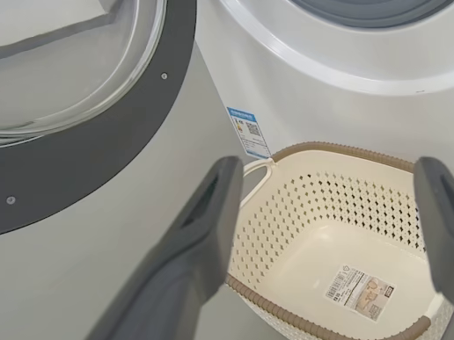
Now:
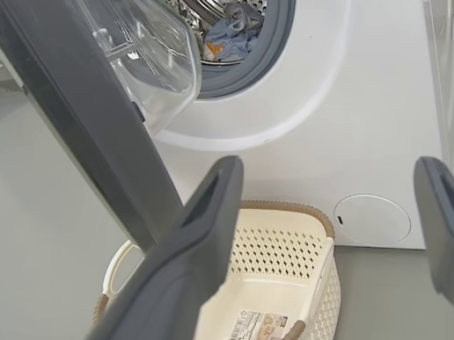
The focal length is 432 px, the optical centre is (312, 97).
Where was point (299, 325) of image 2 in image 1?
[423, 322]
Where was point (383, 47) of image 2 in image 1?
out of view
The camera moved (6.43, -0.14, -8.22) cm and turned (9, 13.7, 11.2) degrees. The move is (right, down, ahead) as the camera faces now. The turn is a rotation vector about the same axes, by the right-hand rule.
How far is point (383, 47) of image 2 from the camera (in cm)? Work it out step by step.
Same point in image 1: out of view, so can't triangulate
Depth ~ 43.1 cm
